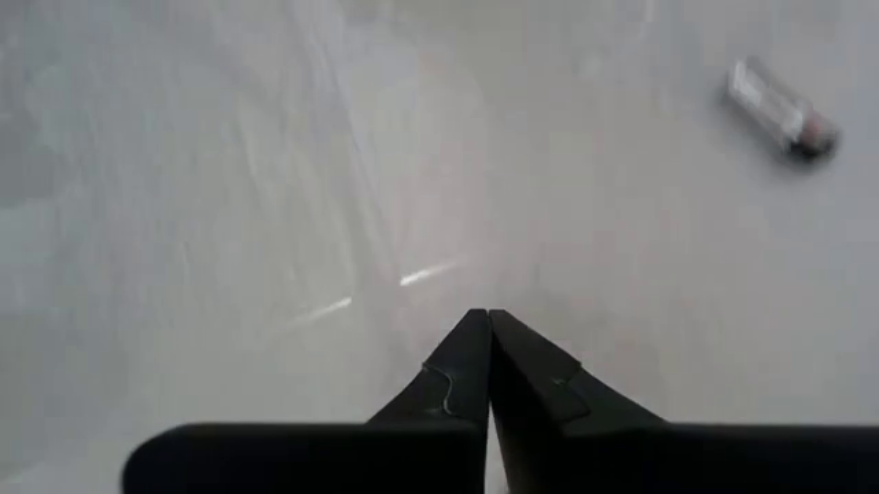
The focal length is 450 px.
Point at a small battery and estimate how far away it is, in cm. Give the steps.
Pixel: (804, 132)
Edge pixels: (733, 66), (827, 155)
Span in the image = √((827 − 733)² + (155 − 66)²) = 129 px
True span ≈ 5.2 cm
Distance from the camera = focal length × true span / span in the image = 450 × 5.2 / 129 = 18.1 cm
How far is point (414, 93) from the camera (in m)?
0.216
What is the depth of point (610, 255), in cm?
18.6
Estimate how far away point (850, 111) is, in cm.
17.8
